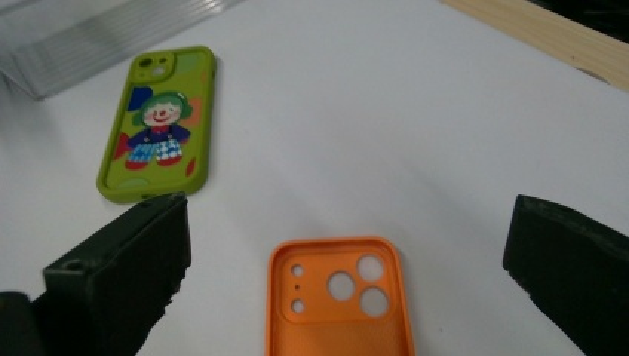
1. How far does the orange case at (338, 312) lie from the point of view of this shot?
Roughly 18 cm.
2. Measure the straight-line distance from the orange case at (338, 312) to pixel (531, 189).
Roughly 15 cm.
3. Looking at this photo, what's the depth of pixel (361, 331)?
Roughly 17 cm.
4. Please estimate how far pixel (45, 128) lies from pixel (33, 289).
Roughly 14 cm.
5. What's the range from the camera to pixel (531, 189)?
Roughly 21 cm.
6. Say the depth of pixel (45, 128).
Roughly 27 cm.
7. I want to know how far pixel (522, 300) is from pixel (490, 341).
Roughly 3 cm.
